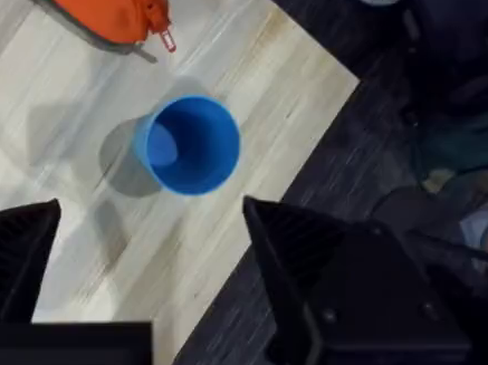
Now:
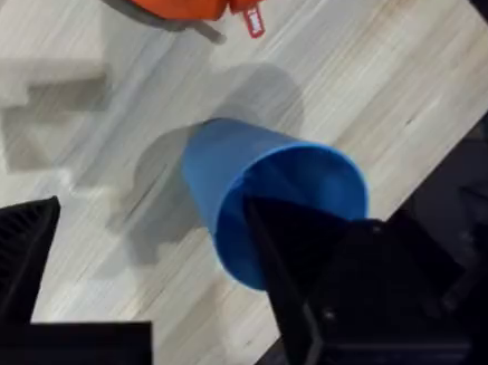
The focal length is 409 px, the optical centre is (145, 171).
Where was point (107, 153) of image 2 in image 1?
[81, 137]
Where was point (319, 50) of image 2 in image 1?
[219, 67]
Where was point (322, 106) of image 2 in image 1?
[226, 104]
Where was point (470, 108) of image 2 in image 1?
[329, 106]
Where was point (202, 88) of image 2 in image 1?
[144, 92]
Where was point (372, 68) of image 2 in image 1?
[256, 79]
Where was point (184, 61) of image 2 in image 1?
[130, 74]
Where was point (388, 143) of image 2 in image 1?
[277, 130]
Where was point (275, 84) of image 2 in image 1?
[192, 89]
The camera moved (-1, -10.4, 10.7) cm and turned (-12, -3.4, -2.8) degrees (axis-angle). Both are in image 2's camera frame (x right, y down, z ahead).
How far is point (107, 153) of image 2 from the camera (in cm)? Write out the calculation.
Match in image 1: (81, 137)
Lens distortion: small
Corrected for the turn = (81, 137) rotated by (12, 3.4, 2.8) degrees = (108, 46)
Disparity in y = 46 - 153 = -107 px
Pixels from centre = 46 - 171 = -125 px
Depth = (focal length × move down - pixels from centre × move ahead) / disparity = (409 × (-10.4) - (-125) × 10.7) / (-107) = (-4253.6 - (-1337.5)) / (-107) = -2916.1 / (-107) = 27.3 cm
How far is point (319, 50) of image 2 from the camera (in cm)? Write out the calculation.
Match in image 1: (219, 67)
Lens distortion: small
Corrected for the turn = (219, 67) rotated by (12, 3.4, 2.8) degrees = (259, -28)
Disparity in y = -28 - 50 = -78 px
Pixels from centre = -28 - 171 = -199 px
Depth = (focal length × move down - pixels from centre × move ahead) / disparity = (409 × (-10.4) - (-199) × 10.7) / (-78) = (-4253.6 - (-2129.3)) / (-78) = -2124.3 / (-78) = 27.2 cm
